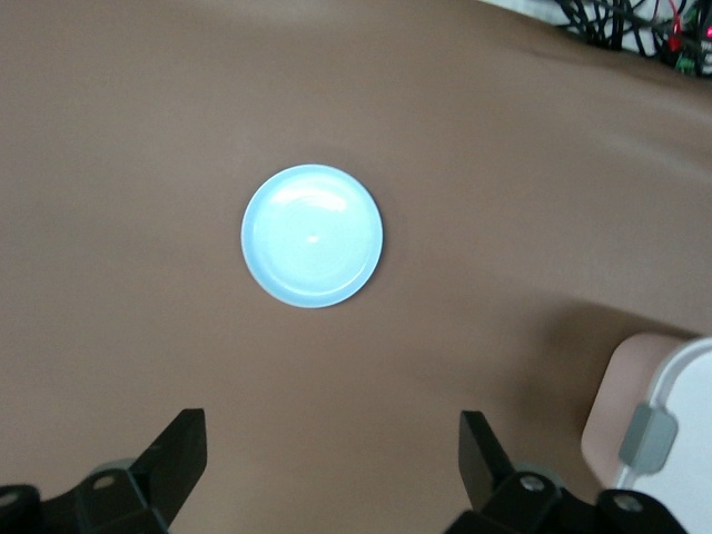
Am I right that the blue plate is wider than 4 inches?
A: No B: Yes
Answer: B
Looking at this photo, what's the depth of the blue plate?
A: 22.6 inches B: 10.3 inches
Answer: A
